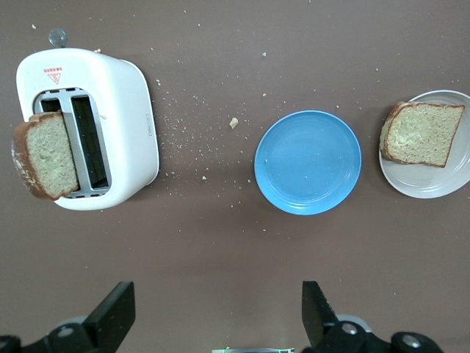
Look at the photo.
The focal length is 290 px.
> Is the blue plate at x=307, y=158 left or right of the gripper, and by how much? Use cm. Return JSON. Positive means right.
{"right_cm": 14.2}
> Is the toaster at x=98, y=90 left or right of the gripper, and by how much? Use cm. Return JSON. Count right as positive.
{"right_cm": -17.1}
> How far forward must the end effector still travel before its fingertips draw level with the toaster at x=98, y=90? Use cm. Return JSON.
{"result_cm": 21.9}
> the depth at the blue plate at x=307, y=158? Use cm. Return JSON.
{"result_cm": 54.2}
